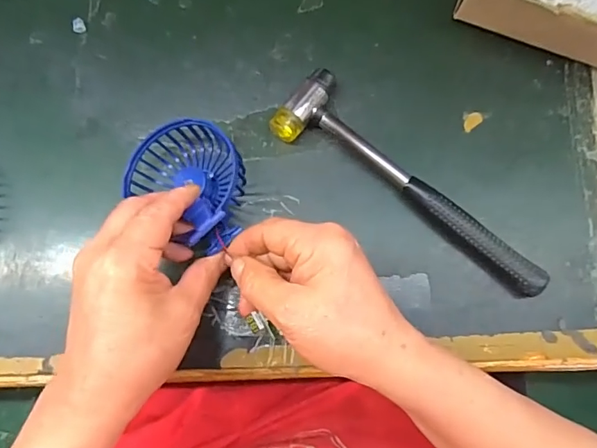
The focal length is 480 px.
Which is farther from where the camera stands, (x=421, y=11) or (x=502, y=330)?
(x=421, y=11)

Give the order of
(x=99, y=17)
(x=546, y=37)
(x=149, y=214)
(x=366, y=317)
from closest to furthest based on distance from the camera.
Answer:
(x=366, y=317)
(x=149, y=214)
(x=546, y=37)
(x=99, y=17)

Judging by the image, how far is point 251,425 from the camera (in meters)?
0.435

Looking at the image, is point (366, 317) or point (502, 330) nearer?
point (366, 317)

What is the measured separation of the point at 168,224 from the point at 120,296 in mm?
51

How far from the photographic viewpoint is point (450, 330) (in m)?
0.361

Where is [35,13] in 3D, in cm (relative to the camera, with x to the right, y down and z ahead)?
(-21.7, -17.3, 39.3)

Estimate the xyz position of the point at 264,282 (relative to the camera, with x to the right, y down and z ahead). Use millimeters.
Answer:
(-20, 34, 278)

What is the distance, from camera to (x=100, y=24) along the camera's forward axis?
39.3 cm

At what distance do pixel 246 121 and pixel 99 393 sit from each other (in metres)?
0.225

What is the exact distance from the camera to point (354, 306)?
258 mm

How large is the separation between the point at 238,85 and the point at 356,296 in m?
0.215

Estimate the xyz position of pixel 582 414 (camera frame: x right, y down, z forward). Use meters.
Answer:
(0.600, 0.402, 1.008)

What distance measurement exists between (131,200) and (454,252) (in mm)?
240

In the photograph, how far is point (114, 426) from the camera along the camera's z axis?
262 mm

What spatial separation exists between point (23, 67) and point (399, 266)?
0.340 metres

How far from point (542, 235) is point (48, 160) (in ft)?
1.282

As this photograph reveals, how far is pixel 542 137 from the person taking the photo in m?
0.379

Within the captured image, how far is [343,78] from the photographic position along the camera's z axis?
1.277ft

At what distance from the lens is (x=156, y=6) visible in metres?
0.397

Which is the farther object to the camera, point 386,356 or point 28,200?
point 28,200

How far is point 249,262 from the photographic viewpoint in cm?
29.9

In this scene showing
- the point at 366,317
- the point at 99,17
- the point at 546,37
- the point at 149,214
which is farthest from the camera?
the point at 99,17
